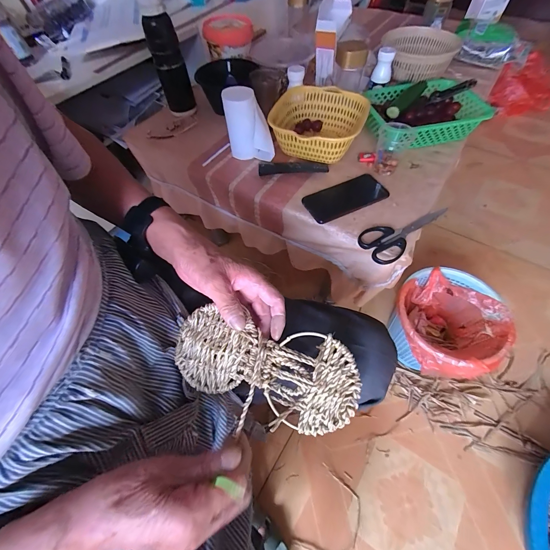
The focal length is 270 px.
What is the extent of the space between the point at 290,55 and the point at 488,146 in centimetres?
109.0

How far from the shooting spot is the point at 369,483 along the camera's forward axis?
647mm

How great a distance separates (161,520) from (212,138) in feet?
2.324

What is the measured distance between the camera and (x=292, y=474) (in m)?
0.662

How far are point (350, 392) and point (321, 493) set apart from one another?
525mm

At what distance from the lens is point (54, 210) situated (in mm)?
227

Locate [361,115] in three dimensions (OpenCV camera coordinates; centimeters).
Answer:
(19.8, -36.2, 61.5)

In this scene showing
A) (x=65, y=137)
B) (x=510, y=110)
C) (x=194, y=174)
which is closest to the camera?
(x=65, y=137)

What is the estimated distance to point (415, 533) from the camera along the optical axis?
599 mm

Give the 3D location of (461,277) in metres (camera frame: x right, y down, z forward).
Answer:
(0.477, 0.006, 0.692)

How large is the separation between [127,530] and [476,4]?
143.6cm

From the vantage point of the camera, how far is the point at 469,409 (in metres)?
0.715

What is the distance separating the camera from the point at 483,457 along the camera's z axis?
66.1 centimetres

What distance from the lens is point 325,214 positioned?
1.710ft

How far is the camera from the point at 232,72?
0.739 m

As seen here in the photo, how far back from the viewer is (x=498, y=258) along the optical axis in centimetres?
96.9

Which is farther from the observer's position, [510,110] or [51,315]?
[510,110]

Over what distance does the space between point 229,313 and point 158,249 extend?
0.121 meters

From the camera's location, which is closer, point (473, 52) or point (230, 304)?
point (230, 304)

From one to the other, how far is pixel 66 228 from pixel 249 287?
0.184 m

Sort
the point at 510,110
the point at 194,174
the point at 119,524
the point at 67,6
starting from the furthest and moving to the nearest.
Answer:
the point at 510,110 > the point at 67,6 > the point at 194,174 > the point at 119,524

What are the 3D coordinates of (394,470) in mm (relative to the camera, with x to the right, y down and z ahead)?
(292, 476, 659)
